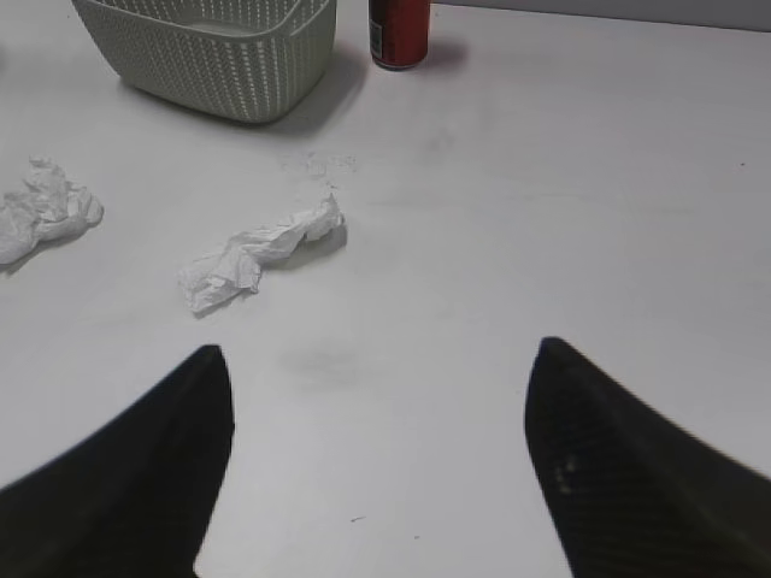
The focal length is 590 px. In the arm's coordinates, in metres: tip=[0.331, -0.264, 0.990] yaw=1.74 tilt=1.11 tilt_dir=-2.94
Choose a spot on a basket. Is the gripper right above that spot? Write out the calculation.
Basket: at (242, 60)
Spot straight below the gripper: below the image
Gap right in the image ≈ -0.106 m
Gap up in the image ≈ 0.342 m
Image right, in the arm's axes = (cos(yaw), sin(yaw)) = (cos(1.74), sin(1.74)) = (-0.168, 0.986)
Image up, in the arm's axes = (-sin(yaw), cos(yaw)) = (-0.986, -0.168)
Move = gap right × image right + gap up × image up = -0.106 × (-0.168, 0.986) + 0.342 × (-0.986, -0.168) = (-0.319, -0.162) m
New position = tip + move = (0.331, -0.264) + (-0.319, -0.162) = (0.012, -0.426) m
Length of the move = √((-0.319)² + (-0.162)²) = 0.358 m
Lined up (within 0.02 m)? 0.358 ≥ 0.02, so no
